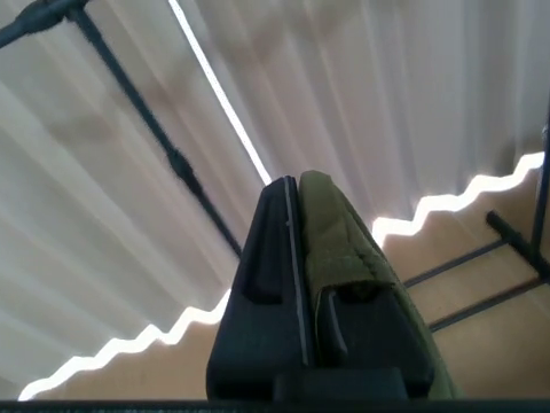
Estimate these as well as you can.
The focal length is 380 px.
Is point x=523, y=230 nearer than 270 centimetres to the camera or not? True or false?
True.
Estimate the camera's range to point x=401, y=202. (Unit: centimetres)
122.8 centimetres.
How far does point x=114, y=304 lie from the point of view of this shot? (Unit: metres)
1.243 metres.
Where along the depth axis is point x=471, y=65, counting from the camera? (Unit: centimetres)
96.9 centimetres.
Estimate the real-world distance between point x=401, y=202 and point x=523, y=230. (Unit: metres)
0.366 metres.
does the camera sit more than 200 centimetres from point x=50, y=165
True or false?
False.
